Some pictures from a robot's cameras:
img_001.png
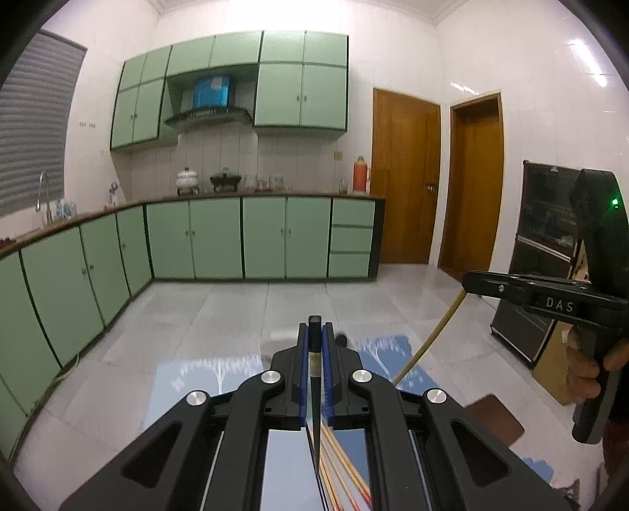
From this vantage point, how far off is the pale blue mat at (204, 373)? about 0.43 m
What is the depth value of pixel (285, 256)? about 2.04 m
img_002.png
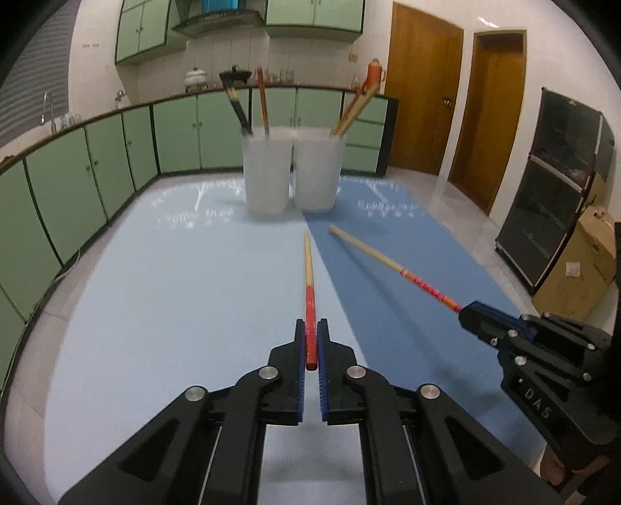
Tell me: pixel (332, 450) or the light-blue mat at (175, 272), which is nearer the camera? pixel (332, 450)
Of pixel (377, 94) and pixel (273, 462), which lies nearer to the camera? pixel (273, 462)
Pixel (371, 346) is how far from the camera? about 0.20 m
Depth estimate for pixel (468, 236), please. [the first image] about 2.31 m
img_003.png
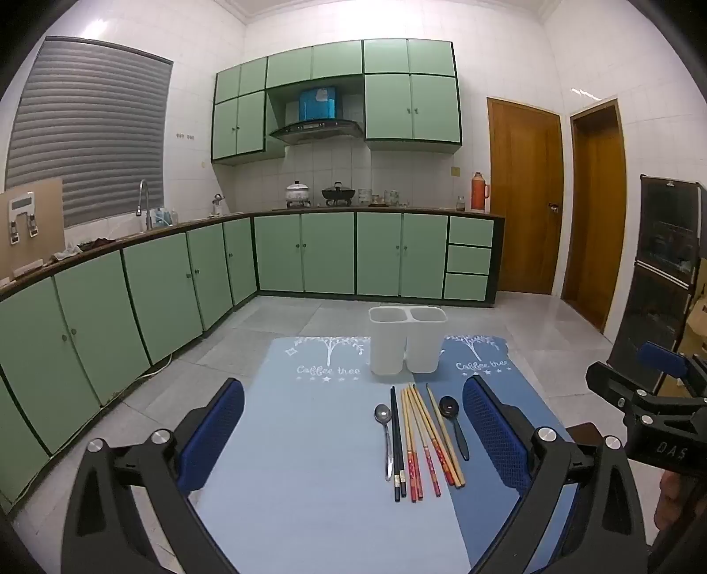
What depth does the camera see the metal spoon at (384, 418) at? about 0.41 m
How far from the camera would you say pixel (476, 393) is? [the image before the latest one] about 0.16 m
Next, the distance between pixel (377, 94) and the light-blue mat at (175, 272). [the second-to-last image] about 1.99 m
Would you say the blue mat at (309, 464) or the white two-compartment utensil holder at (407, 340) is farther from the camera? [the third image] the white two-compartment utensil holder
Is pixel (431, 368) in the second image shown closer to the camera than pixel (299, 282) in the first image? yes
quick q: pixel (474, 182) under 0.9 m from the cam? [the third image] no
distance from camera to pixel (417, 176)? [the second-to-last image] about 2.32 m
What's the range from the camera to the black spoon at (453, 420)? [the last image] about 0.40 m
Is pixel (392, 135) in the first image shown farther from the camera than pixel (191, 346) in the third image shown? yes
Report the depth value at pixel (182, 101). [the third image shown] about 1.57 m
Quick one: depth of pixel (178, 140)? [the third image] about 1.70 m
